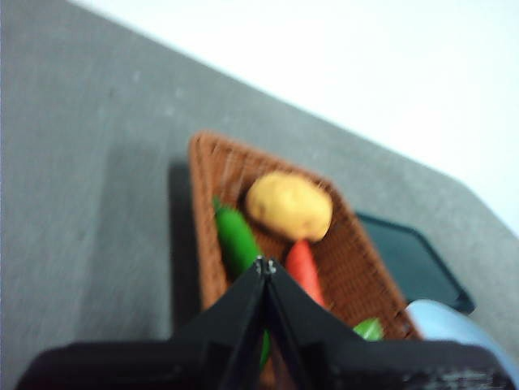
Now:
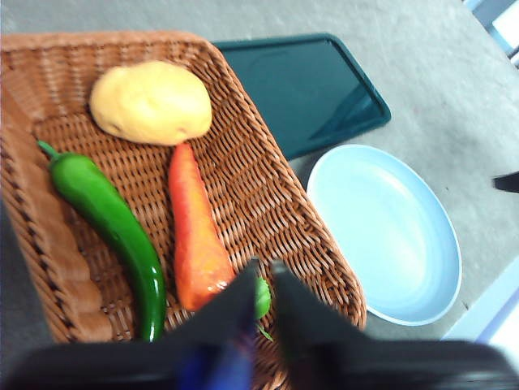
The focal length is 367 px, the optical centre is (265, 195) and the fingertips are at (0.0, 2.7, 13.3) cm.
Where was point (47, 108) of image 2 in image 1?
[215, 190]
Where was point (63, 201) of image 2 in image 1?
[216, 239]
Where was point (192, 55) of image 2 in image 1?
[321, 187]
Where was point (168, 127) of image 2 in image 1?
[299, 218]
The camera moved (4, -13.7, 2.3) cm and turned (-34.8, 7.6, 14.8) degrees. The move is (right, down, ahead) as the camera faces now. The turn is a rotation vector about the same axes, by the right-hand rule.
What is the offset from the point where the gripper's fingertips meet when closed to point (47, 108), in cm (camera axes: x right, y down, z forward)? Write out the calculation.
Same point in image 1: (215, 190)
Lens distortion: small
With the camera's turn undone = (215, 190) rotated by (34.8, -7.6, -14.8) degrees = (113, -43)
Parallax in y = -43 − 108 = -151 px
Pixels from centre = -43 − 195 = -238 px
Depth = (focal length × move down − pixels from centre × move ahead) / parallax = (367 × (-13.7) − (-238) × 2.3) / (-151) = (-5027.9 − (-547.4)) / (-151) = -4480.5 / (-151) = 29.7 cm
Right of the camera = (x − centre x) × depth / focal length = (47 − 265) × 29.7 / 367 = -17.6 cm
Down from the camera = (y − centre y) × depth / focal length = (108 − 195) × 29.7 / 367 = -7.0 cm
From the fingertips = (right, down, depth) − fingertips = (-17.6, -7.0, 29.7) − (0.0, 2.7, 13.3) = (-17.6, -9.7, 16.4) cm
Between the fingers? no
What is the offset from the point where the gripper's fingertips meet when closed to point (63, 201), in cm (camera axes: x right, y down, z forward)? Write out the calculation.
Same point in image 1: (216, 239)
Lens distortion: small
With the camera's turn undone = (216, 239) rotated by (34.8, -7.6, -14.8) degrees = (138, 22)
Parallax in y = 22 − 201 = -179 px
Pixels from centre = 22 − 195 = -173 px
Depth = (focal length × move down − pixels from centre × move ahead) / parallax = (367 × (-13.7) − (-173) × 2.3) / (-179) = (-5027.9 − (-397.9)) / (-179) = -4630 / (-179) = 25.9 cm
Right of the camera ≈ -14.1 cm
Down from the camera ≈ 0.5 cm
From the fingertips = (right, down, depth) − fingertips = (-14.1, 0.5, 25.9) − (0.0, 2.7, 13.3) = (-14.1, -2.2, 12.6) cm
Between the fingers? no
